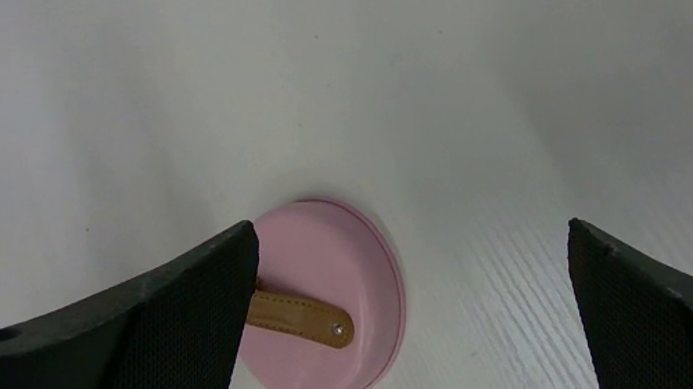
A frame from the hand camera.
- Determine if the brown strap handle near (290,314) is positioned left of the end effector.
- yes
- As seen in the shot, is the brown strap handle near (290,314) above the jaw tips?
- no
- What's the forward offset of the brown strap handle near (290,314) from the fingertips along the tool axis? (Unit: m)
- about 0.032 m
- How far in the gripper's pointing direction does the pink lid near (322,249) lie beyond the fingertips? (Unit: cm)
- about 5.6 cm
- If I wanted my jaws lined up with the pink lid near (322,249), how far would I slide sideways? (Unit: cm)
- left by 4.3 cm
